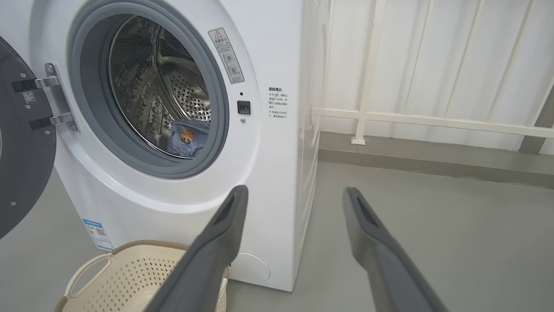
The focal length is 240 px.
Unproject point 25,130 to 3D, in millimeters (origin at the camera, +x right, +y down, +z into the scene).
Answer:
(-445, -45, 419)

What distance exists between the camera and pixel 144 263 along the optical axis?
1.798ft

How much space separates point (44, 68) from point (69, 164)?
20.2 centimetres

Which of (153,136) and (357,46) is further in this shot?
(357,46)

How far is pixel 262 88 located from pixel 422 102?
96.3 cm

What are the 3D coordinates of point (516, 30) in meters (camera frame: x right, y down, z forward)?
(0.929, -0.487, 0.827)

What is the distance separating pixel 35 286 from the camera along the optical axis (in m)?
0.579

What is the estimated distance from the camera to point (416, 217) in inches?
31.13

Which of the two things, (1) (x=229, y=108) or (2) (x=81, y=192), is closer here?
(1) (x=229, y=108)

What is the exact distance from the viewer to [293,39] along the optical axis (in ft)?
1.004

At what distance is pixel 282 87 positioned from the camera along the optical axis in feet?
1.101

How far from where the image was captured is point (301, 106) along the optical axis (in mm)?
355

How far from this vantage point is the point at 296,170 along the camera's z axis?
394 mm

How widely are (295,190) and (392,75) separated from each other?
859 mm

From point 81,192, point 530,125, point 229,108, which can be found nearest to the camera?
point 229,108

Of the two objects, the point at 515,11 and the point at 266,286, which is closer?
the point at 266,286

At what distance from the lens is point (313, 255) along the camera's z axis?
64.5cm

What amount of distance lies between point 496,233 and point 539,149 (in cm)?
71.6

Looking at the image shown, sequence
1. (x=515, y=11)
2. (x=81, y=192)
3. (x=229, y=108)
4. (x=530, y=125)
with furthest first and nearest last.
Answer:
(x=530, y=125) → (x=515, y=11) → (x=81, y=192) → (x=229, y=108)

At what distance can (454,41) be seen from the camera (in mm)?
892

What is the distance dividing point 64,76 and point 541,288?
115.7 centimetres

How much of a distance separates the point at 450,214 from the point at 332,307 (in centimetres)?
57.3

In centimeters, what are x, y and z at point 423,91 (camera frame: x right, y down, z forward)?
(64.1, -28.0, 100.1)
